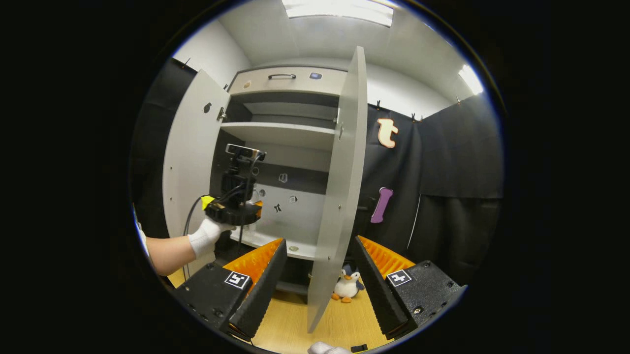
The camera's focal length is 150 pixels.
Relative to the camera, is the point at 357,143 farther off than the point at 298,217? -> no
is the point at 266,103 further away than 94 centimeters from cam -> no
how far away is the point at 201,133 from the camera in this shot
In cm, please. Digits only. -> 34.3
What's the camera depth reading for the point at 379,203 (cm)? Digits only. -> 93.7
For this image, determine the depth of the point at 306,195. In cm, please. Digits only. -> 64.2
